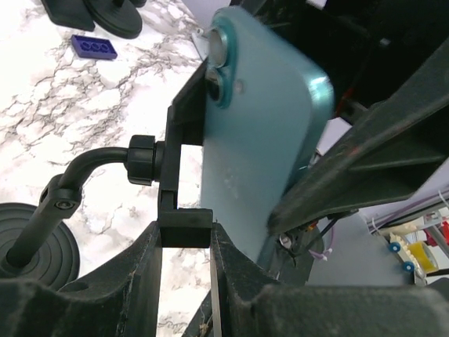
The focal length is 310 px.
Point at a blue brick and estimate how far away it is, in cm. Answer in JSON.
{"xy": [87, 47], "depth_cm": 45.7}
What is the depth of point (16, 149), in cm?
32.5
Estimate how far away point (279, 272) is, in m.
0.51
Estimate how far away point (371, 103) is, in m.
0.16
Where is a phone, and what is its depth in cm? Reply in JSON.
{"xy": [270, 105], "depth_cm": 10.6}
